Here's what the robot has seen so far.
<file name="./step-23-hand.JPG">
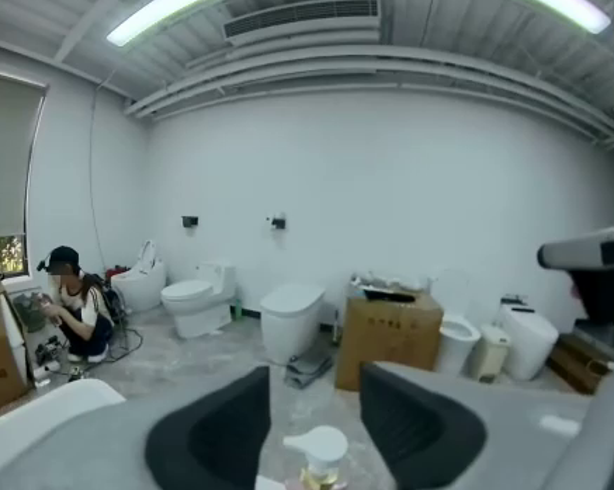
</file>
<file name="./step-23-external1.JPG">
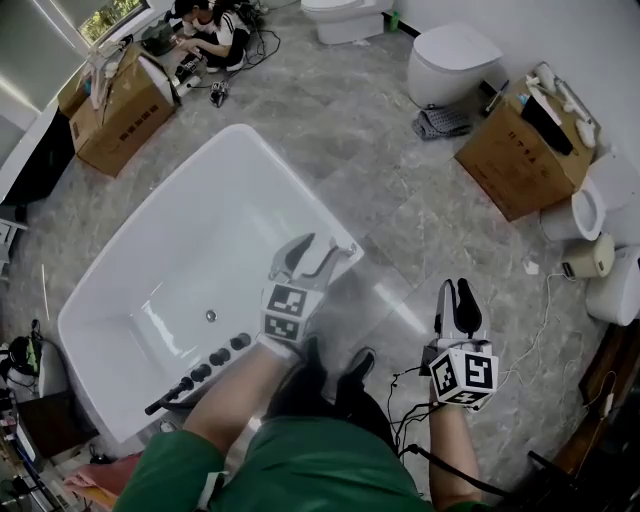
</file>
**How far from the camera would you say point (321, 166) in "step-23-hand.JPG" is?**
roughly 6 ft

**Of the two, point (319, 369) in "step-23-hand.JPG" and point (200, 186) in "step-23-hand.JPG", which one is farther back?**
point (200, 186) in "step-23-hand.JPG"

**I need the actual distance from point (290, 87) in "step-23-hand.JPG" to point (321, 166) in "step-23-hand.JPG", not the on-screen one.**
roughly 3 ft

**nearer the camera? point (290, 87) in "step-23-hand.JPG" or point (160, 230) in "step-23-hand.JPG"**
point (290, 87) in "step-23-hand.JPG"

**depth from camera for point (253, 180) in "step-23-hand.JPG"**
roughly 7 ft

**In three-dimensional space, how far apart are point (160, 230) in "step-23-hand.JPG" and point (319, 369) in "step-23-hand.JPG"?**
roughly 8 ft

